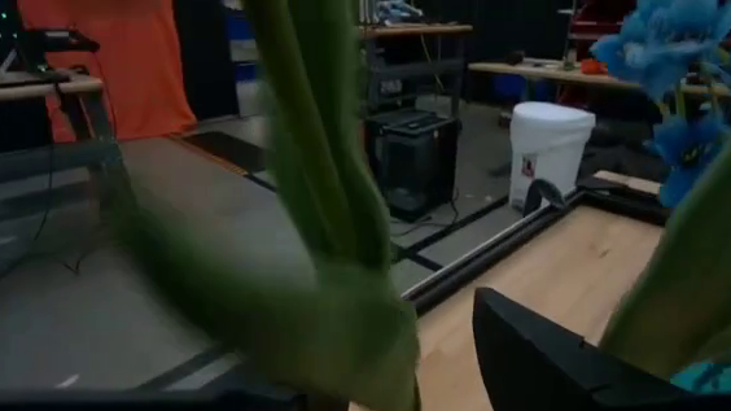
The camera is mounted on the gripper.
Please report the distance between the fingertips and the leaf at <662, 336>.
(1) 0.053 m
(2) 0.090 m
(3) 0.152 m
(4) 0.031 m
(1)
